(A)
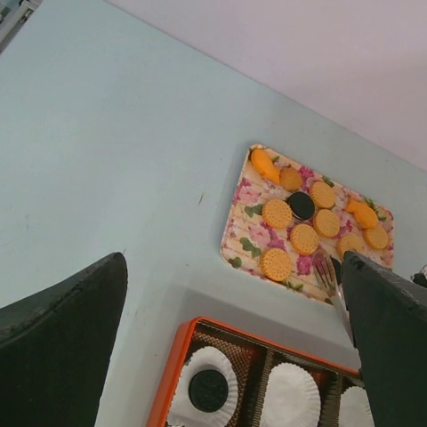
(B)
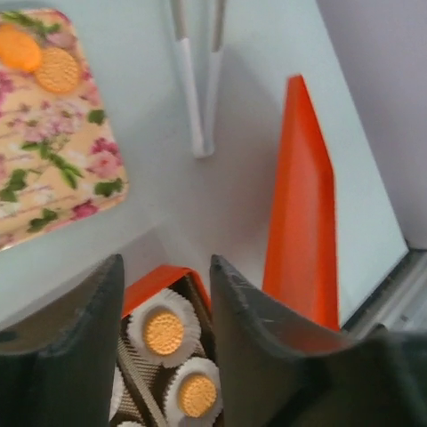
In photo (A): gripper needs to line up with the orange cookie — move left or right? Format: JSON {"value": "right"}
